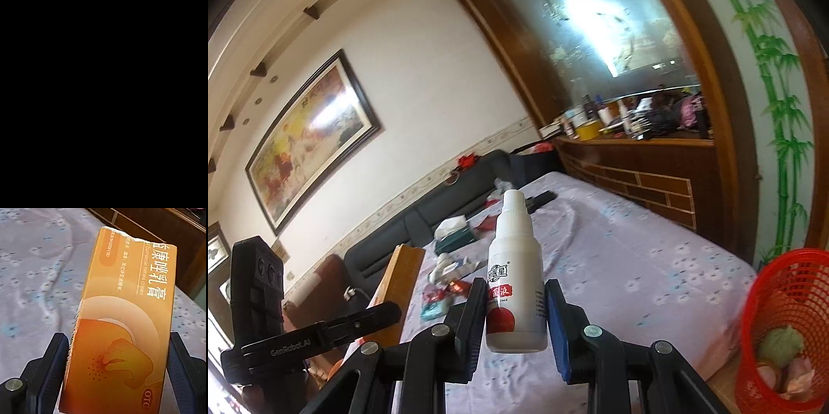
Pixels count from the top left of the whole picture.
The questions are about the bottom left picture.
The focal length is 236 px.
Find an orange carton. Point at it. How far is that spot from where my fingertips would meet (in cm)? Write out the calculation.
Where the fingertips would meet: at (116, 338), depth ≈ 13.1 cm
Orange carton: at (122, 329), depth ≈ 10.2 cm
Ahead = object depth − fingertip depth = 10.2 − 13.1 = -2.9 cm
Right of the fingertips ≈ 0.3 cm
Down from the fingertips ≈ -1.2 cm
Total distance = √(ahead² + right² + down²) = √((-2.9)² + 0.3² + (-1.2)²) = 3.2 cm
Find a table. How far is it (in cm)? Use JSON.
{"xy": [26, 314], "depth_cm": 34.7}
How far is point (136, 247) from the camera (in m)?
0.120
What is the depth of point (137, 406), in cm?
9.0
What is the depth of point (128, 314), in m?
0.105
